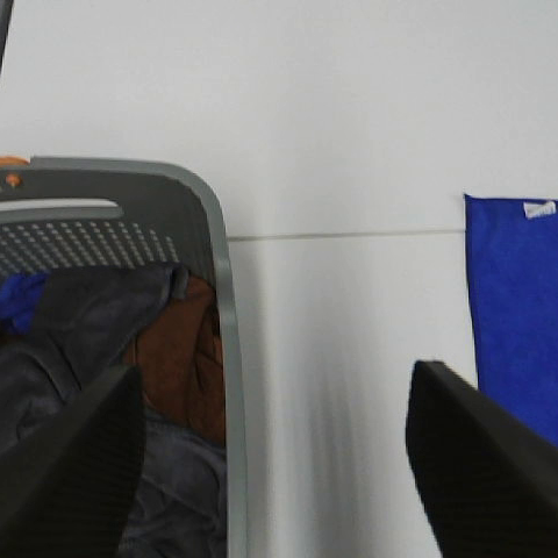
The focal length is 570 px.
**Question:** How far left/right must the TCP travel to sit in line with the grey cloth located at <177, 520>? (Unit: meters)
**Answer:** left 0.069

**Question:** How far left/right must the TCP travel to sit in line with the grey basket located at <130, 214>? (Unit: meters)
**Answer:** left 0.098

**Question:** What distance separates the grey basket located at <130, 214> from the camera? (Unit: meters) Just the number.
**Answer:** 0.410

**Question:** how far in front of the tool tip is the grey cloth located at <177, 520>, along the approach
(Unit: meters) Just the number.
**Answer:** 0.231

